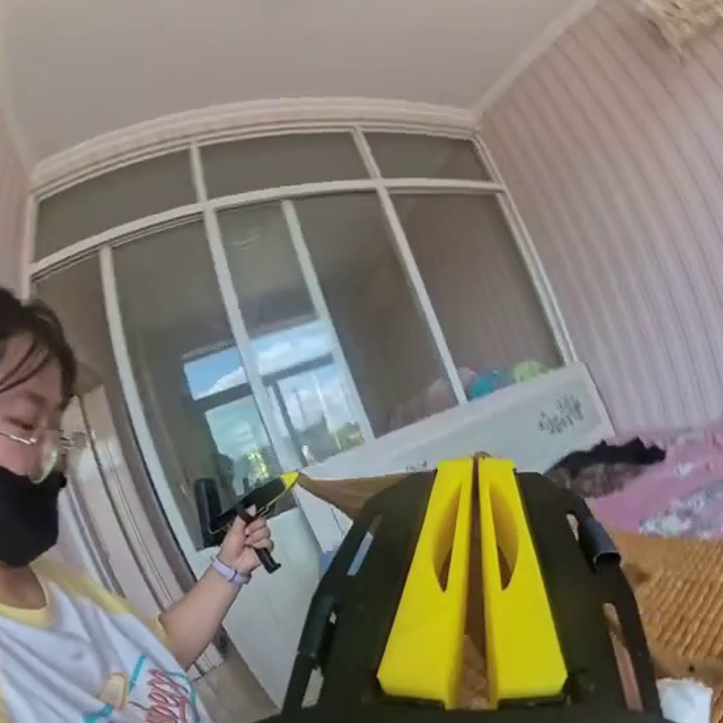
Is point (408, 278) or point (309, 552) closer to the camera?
point (309, 552)

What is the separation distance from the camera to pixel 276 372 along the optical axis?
69.93 inches

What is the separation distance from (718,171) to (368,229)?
5.945 ft

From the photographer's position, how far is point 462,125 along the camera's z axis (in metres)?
2.44

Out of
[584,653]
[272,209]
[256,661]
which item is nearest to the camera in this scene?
[584,653]

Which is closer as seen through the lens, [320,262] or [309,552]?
[309,552]

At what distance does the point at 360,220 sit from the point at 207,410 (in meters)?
1.27

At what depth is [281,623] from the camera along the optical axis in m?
1.43

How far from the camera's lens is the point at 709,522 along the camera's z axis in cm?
66.6

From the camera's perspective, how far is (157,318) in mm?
1728

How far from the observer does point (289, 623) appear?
142.6cm

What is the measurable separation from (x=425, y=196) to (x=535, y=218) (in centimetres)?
70.9

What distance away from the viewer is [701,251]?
1.26m

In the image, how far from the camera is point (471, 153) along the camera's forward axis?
246.6 cm

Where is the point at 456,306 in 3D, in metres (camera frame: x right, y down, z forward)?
(0.530, -0.325, 2.103)

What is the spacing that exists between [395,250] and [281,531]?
1.56 m

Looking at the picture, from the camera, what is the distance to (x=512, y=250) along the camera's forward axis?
229.3 centimetres

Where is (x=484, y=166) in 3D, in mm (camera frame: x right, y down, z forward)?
(769, -1438, 2437)

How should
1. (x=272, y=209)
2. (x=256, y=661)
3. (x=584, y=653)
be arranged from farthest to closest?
(x=272, y=209)
(x=256, y=661)
(x=584, y=653)

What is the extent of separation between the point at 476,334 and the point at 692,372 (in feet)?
4.01

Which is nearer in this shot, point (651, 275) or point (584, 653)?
point (584, 653)

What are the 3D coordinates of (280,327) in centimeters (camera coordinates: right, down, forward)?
(-39.3, -16.8, 184.1)

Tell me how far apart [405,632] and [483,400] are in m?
1.84
